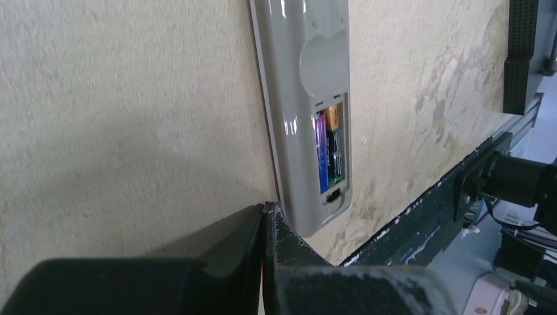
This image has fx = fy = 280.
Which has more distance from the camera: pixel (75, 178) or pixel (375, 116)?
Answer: pixel (375, 116)
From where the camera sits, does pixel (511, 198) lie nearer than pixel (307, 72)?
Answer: no
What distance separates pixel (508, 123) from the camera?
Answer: 457mm
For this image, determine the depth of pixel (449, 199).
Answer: 354mm
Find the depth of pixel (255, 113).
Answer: 133mm
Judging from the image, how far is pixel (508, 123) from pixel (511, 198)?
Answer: 153mm
